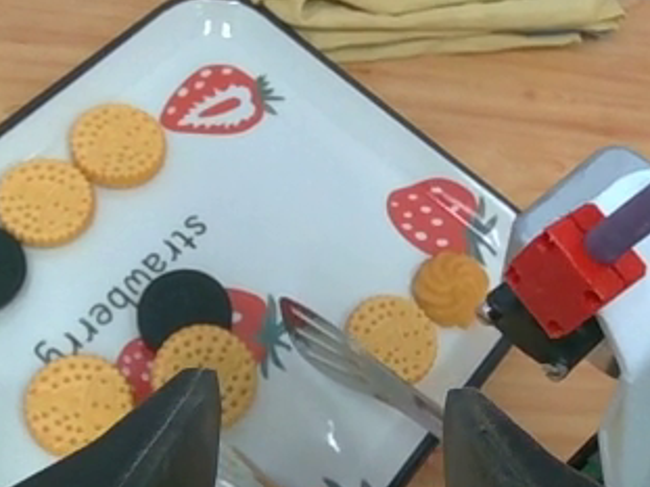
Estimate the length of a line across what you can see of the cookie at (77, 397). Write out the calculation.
True size ≈ 4.7 cm
Edge pixels: (31, 434), (116, 366)
Apparent size = √((116 - 31)² + (434 - 366)²) = 109 px
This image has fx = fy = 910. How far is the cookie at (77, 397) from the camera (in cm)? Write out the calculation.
Depth = focal length × true size / apparent size = 910 × 4.7 / 109 = 39.2 cm
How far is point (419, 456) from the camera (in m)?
0.43
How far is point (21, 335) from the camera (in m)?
0.42
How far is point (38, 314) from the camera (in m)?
0.43
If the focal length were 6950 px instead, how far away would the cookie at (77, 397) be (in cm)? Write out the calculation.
Depth = focal length × true size / apparent size = 6950 × 4.7 / 109 = 299.7 cm
